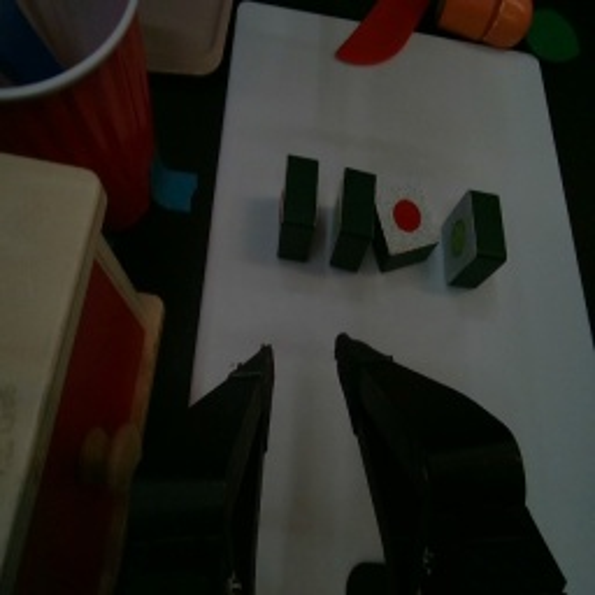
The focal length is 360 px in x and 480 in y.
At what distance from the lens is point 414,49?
0.287 metres

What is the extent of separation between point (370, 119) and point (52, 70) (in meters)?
0.197

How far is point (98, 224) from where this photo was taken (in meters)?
0.126

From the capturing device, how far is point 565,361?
228 mm

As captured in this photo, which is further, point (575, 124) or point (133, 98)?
point (575, 124)

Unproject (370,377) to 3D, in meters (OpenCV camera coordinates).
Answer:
(0.021, 0.016, 0.105)

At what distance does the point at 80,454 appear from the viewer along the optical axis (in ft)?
0.454

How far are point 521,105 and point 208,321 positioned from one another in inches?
10.76

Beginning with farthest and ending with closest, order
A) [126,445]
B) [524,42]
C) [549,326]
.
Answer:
1. [524,42]
2. [549,326]
3. [126,445]

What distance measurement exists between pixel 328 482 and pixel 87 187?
0.155 meters

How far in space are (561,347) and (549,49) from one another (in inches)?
7.99

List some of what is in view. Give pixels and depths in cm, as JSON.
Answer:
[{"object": "white cutting board", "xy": [524, 326], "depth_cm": 23.1}]

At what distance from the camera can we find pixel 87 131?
0.514 feet

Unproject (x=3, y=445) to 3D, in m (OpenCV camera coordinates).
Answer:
(-0.083, 0.030, 0.100)

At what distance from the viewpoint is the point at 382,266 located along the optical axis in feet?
0.745

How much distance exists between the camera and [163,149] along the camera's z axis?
0.242 m

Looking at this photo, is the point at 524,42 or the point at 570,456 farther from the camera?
the point at 524,42

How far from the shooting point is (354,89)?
270mm
